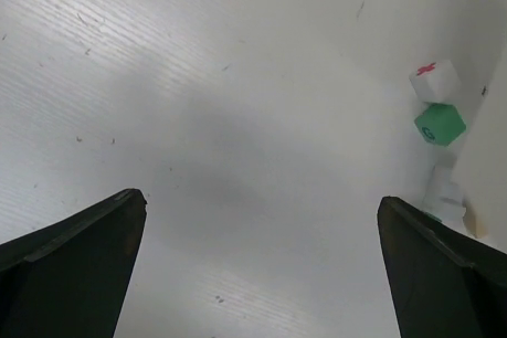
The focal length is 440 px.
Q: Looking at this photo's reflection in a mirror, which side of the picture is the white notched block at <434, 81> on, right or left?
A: Left.
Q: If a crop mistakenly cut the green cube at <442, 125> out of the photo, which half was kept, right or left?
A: Left.
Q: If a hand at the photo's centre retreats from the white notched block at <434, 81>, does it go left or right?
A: Left.
